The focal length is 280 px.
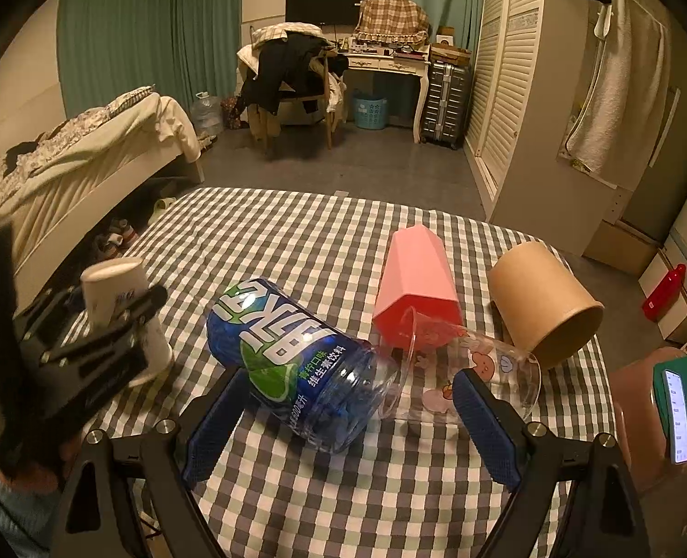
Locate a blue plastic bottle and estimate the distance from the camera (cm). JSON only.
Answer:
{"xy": [297, 360], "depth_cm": 13.4}

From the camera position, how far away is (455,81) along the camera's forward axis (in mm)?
1587

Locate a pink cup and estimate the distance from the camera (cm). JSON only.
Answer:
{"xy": [416, 277], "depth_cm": 18.6}

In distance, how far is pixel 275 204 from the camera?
1.151ft

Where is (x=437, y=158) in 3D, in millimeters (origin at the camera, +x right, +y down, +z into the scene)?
(671, -879, 1828)

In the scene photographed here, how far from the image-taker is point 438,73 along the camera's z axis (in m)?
1.584

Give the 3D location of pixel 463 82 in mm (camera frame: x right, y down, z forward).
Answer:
(865, -1475, 1572)

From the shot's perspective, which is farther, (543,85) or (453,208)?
(453,208)

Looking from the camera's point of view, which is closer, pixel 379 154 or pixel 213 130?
pixel 379 154

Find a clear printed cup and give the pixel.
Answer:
[437,372]

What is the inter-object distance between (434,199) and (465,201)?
0.627ft

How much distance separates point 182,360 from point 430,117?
2.290 metres

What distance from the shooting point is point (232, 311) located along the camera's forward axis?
0.154m

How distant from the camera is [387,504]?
130mm

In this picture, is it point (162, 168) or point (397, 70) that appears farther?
point (397, 70)

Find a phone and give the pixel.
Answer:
(679, 410)

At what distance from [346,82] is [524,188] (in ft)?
6.409

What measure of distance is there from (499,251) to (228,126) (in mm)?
2811

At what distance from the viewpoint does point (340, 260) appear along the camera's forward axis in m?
0.280

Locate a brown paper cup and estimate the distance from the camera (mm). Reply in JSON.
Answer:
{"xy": [544, 305], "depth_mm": 160}

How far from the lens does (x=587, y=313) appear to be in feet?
0.550

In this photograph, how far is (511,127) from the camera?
1.097 m
